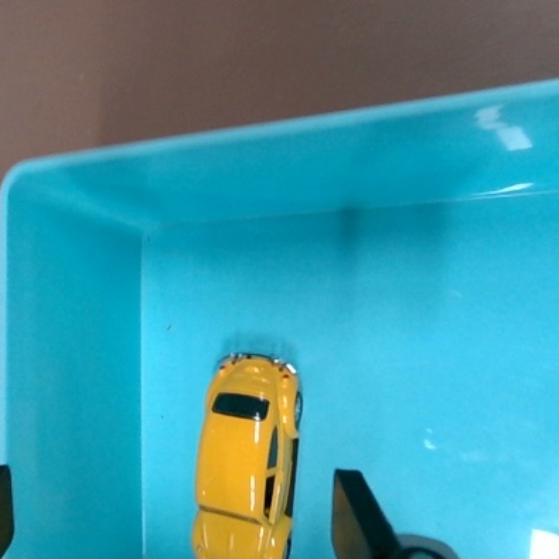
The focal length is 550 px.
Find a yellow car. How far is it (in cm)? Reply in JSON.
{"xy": [248, 439], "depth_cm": 24.7}
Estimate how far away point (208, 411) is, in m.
0.257
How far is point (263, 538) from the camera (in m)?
0.250
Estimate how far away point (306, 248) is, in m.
0.269
